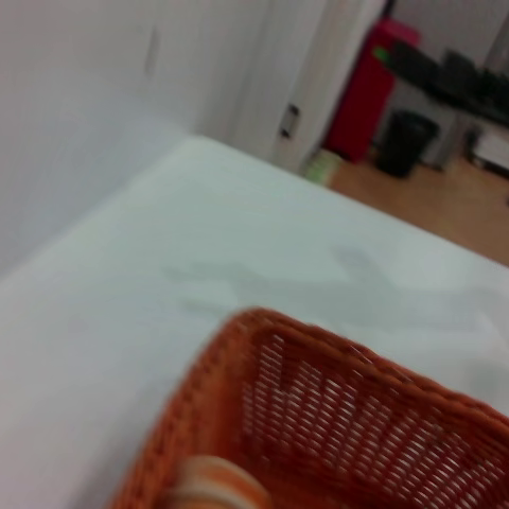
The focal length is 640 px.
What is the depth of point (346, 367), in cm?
38.4
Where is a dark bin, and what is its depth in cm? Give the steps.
Pixel: (405, 144)
Opposite edges: (390, 174), (420, 115)
Span in pixels = sqrt((420 - 390)**2 + (174 - 115)**2) = 66 px
Real span ~ 26.3 cm
Distance from the camera = focal length * real span / span in pixels = 640 * 26.3 / 66 = 255.0 cm
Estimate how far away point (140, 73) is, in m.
0.585
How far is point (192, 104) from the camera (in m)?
0.748
